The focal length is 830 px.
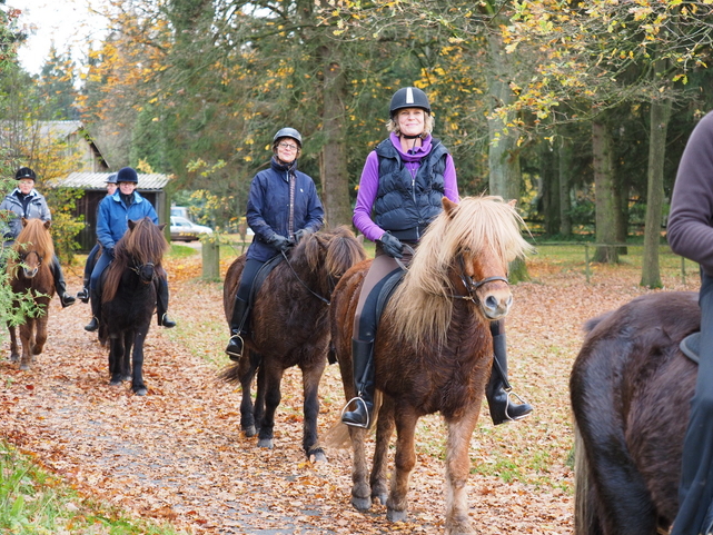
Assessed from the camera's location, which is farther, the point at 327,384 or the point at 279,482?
the point at 327,384

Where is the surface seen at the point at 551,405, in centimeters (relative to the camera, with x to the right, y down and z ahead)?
(243, 172, 1035)

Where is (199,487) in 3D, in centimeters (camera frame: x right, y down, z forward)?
(-126, 177, 666)

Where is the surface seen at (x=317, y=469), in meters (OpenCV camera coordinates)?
(-0.35, 1.83, 7.46)

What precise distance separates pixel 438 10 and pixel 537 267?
1488cm

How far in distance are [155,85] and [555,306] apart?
11.3 meters

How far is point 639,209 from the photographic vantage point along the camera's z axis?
42721 mm

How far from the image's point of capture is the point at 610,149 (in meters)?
26.7

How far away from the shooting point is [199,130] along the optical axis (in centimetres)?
2190

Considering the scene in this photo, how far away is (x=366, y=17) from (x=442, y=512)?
1080cm

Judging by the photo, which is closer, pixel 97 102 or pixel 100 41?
pixel 100 41

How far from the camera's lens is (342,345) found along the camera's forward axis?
6801mm

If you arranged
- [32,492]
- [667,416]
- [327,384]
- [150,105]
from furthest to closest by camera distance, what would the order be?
[150,105]
[327,384]
[32,492]
[667,416]

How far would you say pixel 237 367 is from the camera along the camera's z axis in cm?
918

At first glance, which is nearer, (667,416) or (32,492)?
(667,416)

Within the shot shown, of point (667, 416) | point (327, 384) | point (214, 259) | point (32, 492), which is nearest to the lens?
point (667, 416)

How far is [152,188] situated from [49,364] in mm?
30737

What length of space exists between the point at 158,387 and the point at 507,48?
6.64 metres

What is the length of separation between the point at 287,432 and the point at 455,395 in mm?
3801

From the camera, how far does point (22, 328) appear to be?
11.9m

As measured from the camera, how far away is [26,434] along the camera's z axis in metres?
7.67

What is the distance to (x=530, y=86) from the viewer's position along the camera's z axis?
1281 cm

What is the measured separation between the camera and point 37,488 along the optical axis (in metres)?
5.31
